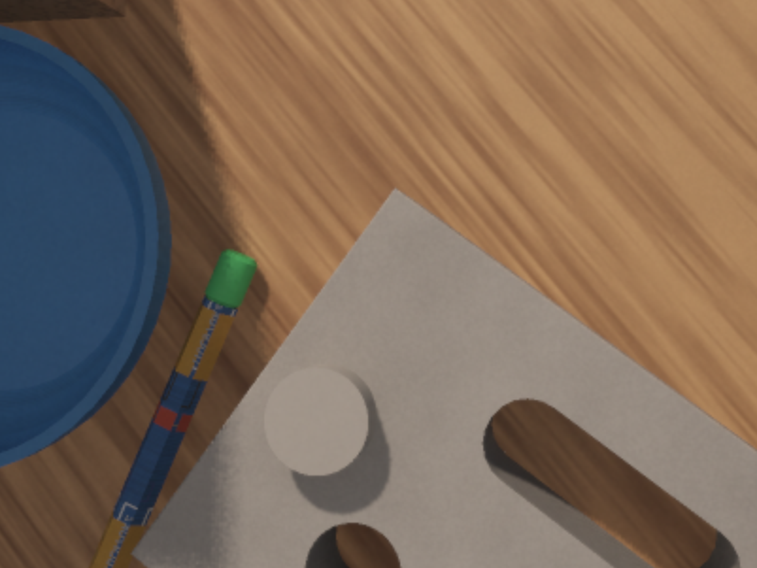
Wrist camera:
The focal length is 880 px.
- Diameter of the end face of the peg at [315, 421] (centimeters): 2.2 centimeters
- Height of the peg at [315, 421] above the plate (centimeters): 0.8 centimeters
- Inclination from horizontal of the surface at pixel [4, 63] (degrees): 58 deg
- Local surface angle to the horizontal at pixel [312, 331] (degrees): 0 deg
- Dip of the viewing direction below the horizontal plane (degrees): 78 deg
